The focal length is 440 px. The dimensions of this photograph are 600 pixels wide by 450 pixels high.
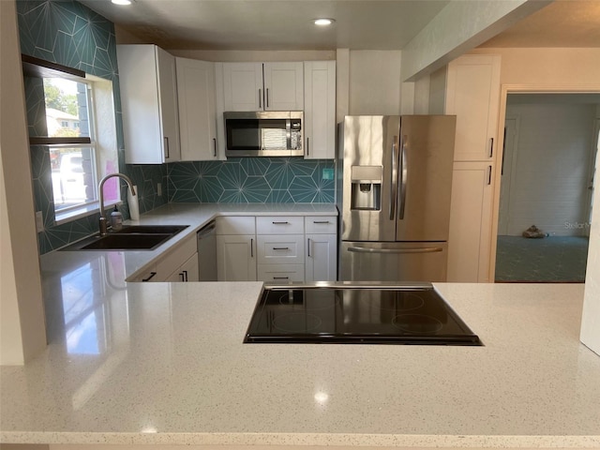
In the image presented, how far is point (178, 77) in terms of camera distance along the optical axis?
3654 mm

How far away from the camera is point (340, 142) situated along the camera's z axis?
12.1ft

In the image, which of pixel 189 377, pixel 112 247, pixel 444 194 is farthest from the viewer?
pixel 444 194

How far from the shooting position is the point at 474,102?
3549 millimetres

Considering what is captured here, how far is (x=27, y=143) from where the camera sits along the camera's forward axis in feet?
3.52

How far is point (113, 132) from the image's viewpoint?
3.21 m

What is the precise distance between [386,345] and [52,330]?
957 mm

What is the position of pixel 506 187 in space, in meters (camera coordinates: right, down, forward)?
(3.30, -0.59, 6.99)

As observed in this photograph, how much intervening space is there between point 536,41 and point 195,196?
3.31 m

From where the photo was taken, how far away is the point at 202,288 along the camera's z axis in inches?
64.3

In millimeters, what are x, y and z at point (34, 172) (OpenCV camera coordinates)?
(-1380, -275, 2270)

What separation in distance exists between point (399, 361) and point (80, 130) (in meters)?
2.71

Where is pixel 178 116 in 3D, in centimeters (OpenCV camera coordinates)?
(-103, -92, 372)

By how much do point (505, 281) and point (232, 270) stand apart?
9.67 ft

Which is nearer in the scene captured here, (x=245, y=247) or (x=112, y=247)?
(x=112, y=247)

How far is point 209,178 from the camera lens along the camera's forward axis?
4.33m

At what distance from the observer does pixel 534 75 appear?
12.6 feet

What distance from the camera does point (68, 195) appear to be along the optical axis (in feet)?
9.10

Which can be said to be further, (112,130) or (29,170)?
(112,130)

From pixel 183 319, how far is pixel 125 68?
103 inches

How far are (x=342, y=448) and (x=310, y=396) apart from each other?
0.20 metres

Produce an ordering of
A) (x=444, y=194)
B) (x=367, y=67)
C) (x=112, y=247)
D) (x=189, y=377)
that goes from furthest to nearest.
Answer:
(x=367, y=67)
(x=444, y=194)
(x=112, y=247)
(x=189, y=377)
